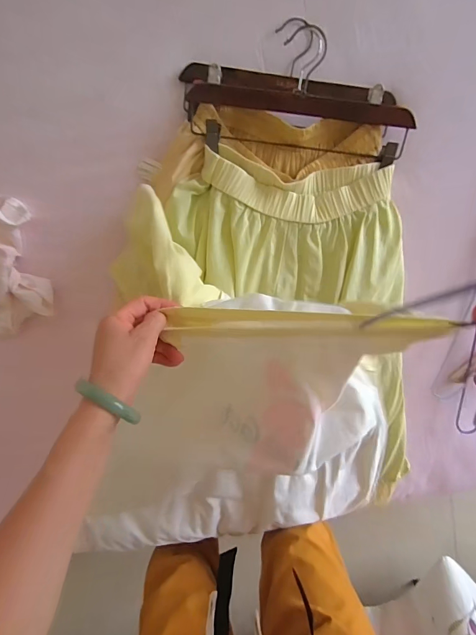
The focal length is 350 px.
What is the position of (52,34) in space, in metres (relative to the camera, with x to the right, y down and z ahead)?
(-0.307, -0.469, 0.574)

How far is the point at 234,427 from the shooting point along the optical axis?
495 millimetres

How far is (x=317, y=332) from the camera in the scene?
34.5 cm

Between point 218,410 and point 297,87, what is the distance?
472 millimetres

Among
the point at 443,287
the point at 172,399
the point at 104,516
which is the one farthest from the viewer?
the point at 104,516

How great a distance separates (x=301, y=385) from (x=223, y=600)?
34.4 centimetres

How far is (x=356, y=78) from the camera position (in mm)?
497

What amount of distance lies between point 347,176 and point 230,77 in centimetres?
22.3

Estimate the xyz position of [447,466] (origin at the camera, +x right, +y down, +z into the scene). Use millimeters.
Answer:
(366, 260, 606)

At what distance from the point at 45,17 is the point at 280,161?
1.498 feet

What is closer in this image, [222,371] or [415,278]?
[222,371]

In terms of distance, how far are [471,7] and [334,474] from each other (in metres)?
0.727

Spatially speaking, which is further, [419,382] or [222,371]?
[419,382]

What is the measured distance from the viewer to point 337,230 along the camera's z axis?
0.503 meters

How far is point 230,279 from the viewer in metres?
0.511

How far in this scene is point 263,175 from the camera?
0.490m

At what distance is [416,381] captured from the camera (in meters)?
0.589

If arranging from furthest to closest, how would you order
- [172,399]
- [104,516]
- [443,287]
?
1. [104,516]
2. [443,287]
3. [172,399]

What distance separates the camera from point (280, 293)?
524 mm

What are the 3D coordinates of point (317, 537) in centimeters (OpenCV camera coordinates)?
(13.8, 38.3, 60.3)

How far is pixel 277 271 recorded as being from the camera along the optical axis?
519 millimetres

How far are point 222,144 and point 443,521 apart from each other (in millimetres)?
1362

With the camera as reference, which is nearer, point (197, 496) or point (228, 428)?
point (228, 428)
